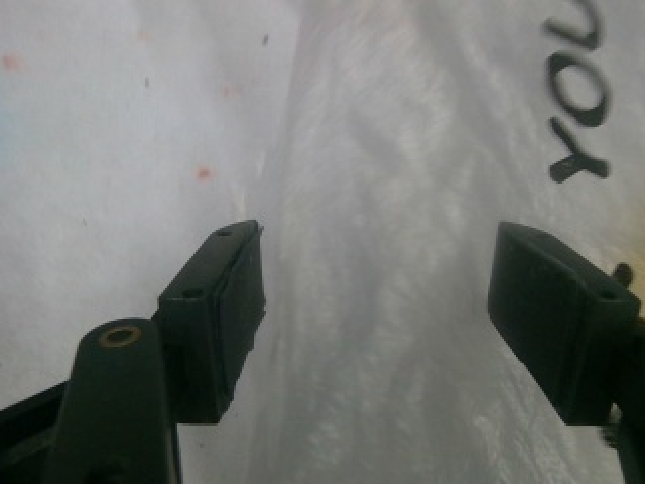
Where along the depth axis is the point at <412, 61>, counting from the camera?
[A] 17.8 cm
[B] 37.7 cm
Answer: A
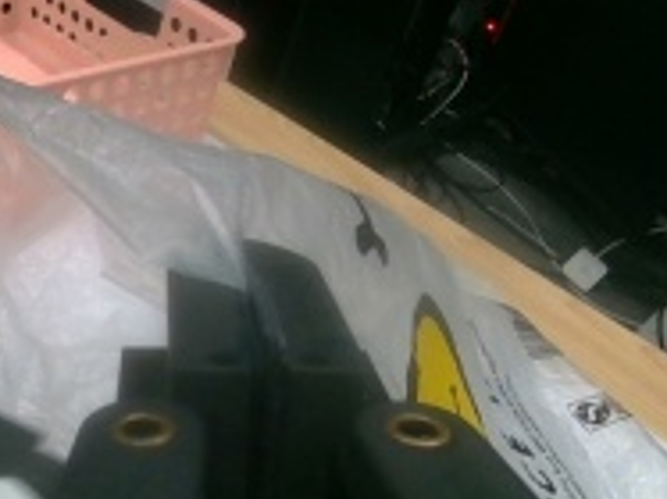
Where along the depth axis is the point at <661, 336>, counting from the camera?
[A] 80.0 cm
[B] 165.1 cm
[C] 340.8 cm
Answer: B
